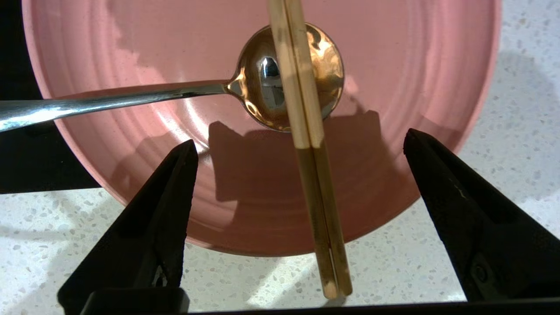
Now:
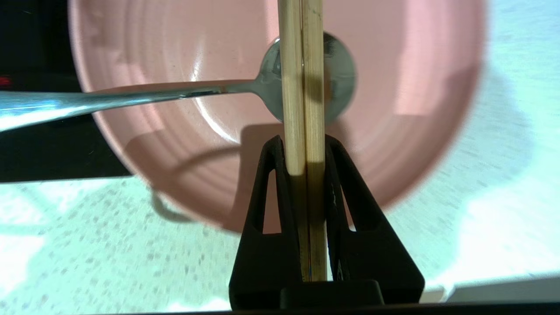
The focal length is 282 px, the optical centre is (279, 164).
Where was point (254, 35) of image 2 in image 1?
[232, 31]
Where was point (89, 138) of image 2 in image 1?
[59, 147]
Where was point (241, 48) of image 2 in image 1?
[218, 46]
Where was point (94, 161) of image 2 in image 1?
[65, 172]
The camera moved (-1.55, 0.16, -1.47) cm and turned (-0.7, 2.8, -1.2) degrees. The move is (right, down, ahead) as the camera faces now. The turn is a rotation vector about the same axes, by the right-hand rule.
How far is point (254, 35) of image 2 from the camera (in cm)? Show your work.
Match in image 1: (232, 31)
Lens distortion: small
With the camera's turn undone = (232, 31) rotated by (0.7, -2.8, 1.2) degrees = (220, 24)
Parallax in x = 220 - 254 = -34 px
Pixels from centre = 220 - 279 = -59 px
Depth = (focal length * move right - pixels from centre * move ahead) / parallax = (282 * (-1.55) - (-59) * (-1.47)) / (-34) = (-437.1 - 86.73) / (-34) = -523.83 / (-34) = 15.4 cm
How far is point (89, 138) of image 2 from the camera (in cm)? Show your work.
Match in image 1: (59, 147)
Lens distortion: small
With the camera's turn undone = (59, 147) rotated by (0.7, -2.8, 1.2) degrees = (36, 138)
Parallax in x = 36 - 89 = -53 px
Pixels from centre = 36 - 279 = -243 px
Depth = (focal length * move right - pixels from centre * move ahead) / parallax = (282 * (-1.55) - (-243) * (-1.47)) / (-53) = (-437.1 - 357.21) / (-53) = -794.31 / (-53) = 15.0 cm
